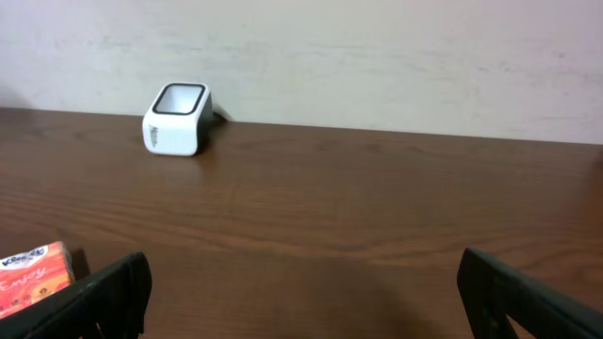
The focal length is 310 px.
Q1. Forward gap along the tool axis between gripper tips and the orange box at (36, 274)?
A1. 0.120 metres

Q2. How far does the orange box sit to either side of the jaws?
A2. 0.220 metres to the left

